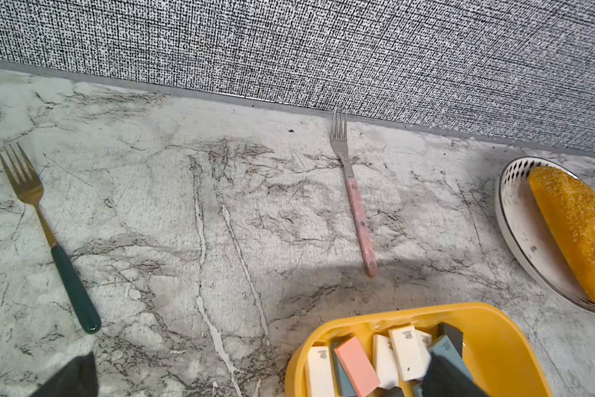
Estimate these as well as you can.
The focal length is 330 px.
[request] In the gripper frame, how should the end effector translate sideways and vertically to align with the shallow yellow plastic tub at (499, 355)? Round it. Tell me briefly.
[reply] Move the gripper 24 cm right and 21 cm down.
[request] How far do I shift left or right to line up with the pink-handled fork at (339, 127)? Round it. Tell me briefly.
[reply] Looks like 12 cm right.
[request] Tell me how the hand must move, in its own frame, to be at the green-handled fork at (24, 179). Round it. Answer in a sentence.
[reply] The gripper should go 22 cm left, 6 cm down and 23 cm forward.
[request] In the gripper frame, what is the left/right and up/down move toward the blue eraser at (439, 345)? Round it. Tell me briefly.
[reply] Shift 18 cm right and 19 cm down.
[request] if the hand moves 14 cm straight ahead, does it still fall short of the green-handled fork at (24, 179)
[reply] Yes.
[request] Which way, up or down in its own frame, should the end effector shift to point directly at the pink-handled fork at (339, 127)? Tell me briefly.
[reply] Shift down.
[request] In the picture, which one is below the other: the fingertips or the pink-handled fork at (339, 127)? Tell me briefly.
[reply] The fingertips appear below the pink-handled fork at (339, 127) in the picture.
